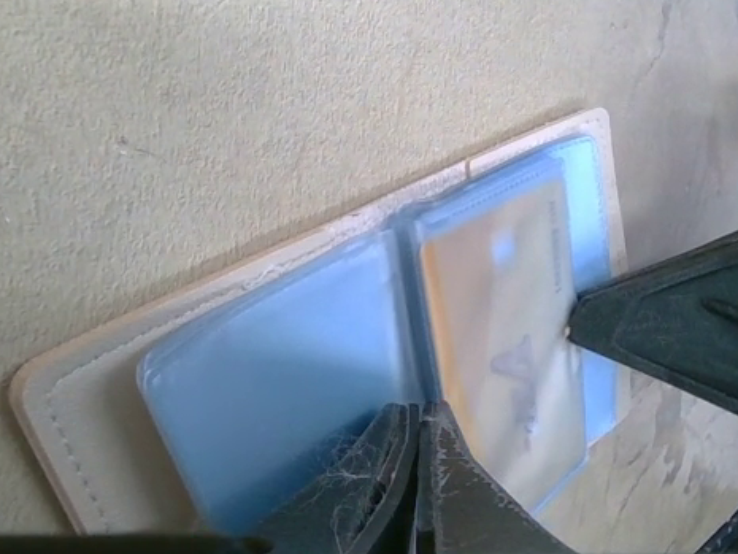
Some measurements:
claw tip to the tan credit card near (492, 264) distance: 1.6 inches
